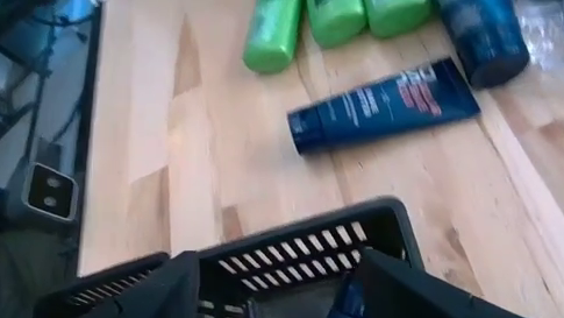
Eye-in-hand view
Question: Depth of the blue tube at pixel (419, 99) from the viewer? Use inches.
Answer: 8.3 in

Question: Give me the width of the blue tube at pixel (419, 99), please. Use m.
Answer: 0.033 m

